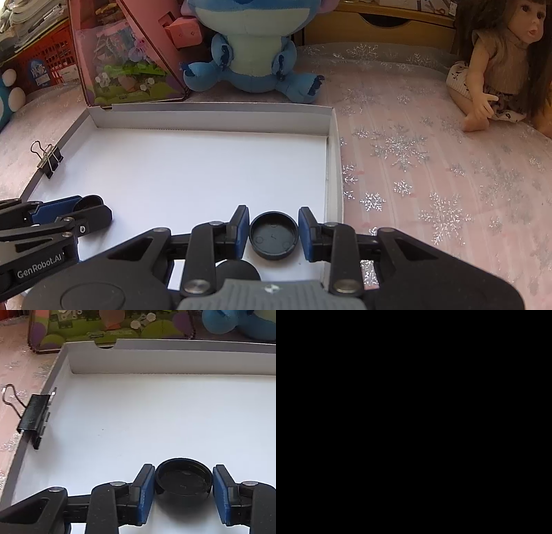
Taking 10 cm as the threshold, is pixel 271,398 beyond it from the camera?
yes
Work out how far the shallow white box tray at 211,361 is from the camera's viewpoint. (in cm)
24.5
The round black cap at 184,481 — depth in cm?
16.4
